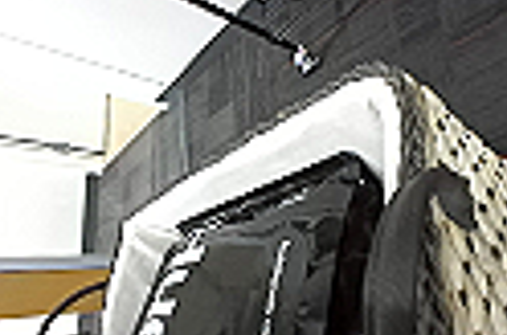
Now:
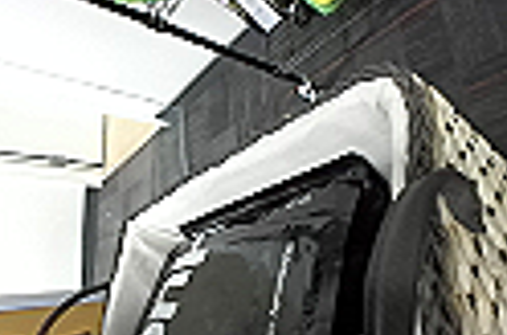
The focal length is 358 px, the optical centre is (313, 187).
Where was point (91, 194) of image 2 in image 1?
[92, 181]
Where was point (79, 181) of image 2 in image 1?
[80, 168]
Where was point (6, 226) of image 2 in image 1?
[7, 211]
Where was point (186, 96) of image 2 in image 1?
[185, 75]
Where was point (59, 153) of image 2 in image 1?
[63, 140]
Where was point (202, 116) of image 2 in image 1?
[202, 95]
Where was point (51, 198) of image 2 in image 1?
[52, 184]
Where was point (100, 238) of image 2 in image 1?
[100, 226]
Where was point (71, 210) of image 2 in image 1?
[72, 197]
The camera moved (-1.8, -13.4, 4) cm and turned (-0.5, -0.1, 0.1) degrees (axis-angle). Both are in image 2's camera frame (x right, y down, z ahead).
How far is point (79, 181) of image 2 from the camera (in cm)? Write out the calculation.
Same point in image 1: (80, 168)
Lens distortion: small
Corrected for the turn = (80, 168) rotated by (0.5, 0.1, -0.1) degrees = (81, 165)
Parallax in y = 165 − 181 = -16 px
Pixels from centre = 165 − 187 = -22 px
Depth = (focal length × move down − pixels from centre × move ahead) / parallax = (358 × (-13.4) − (-22) × 4) / (-16) = (-4797.2 − (-88)) / (-16) = -4709.2 / (-16) = 294.3 cm
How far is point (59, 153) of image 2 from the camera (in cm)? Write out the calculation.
Same point in image 1: (63, 140)
Lens distortion: small
Corrected for the turn = (63, 140) rotated by (0.5, 0.1, -0.1) degrees = (64, 137)
Parallax in y = 137 − 153 = -16 px
Pixels from centre = 137 − 187 = -50 px
Depth = (focal length × move down − pixels from centre × move ahead) / parallax = (358 × (-13.4) − (-50) × 4) / (-16) = (-4797.2 − (-200)) / (-16) = -4597.2 / (-16) = 287.3 cm
